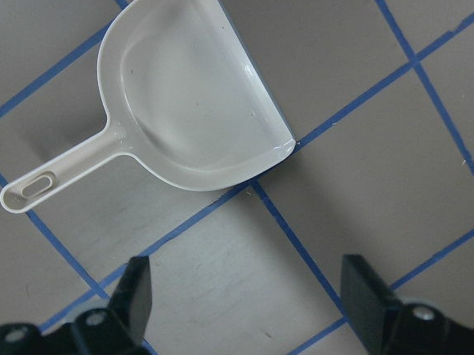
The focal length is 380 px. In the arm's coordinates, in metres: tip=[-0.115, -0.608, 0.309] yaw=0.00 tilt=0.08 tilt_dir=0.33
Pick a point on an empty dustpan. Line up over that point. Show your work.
Empty dustpan: at (188, 99)
Where the gripper would land: (215, 158)
Offset right in the picture ≈ -0.030 m
Offset up in the picture ≈ 0.070 m
Picture right, in the arm's axes = (cos(yaw), sin(yaw)) = (cos(0.00), sin(0.00)) = (1.000, 0.000)
Picture up, in the arm's axes = (-sin(yaw), cos(yaw)) = (0.000, 1.000)
Move = offset right * picture right + offset up * picture up = -0.030 * (1.000, 0.000) + 0.070 * (0.000, 1.000) = (-0.030, 0.070) m
Target = tip + move = (-0.115, -0.608) + (-0.030, 0.070) = (-0.145, -0.538) m
Length of the move = sqrt((-0.030)^2 + 0.070^2) = 0.076 m
Lined up before the move (within 0.02 m)? 0.076 >= 0.02, so no
